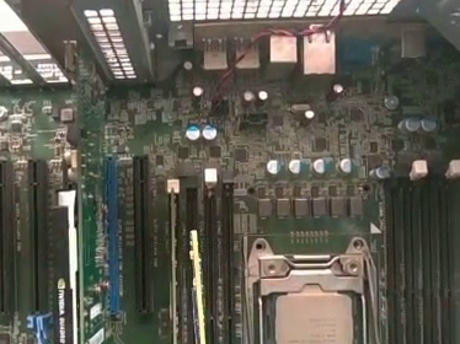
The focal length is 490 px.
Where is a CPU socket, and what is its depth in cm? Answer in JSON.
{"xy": [313, 328], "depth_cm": 27.5}
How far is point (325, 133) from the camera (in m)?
0.28
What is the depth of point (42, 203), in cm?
28.4
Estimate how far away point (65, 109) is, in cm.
28.6
